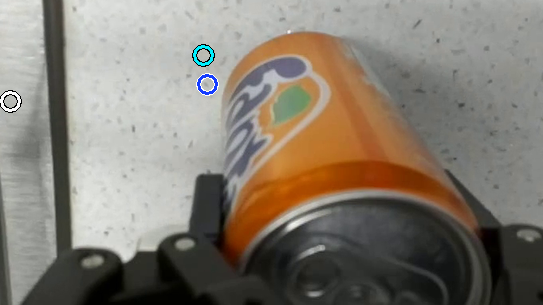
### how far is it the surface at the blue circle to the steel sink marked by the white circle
7.7 centimeters

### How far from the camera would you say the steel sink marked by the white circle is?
21.7 centimeters

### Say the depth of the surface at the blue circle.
22.5 centimeters

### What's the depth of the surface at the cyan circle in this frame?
22.0 centimeters

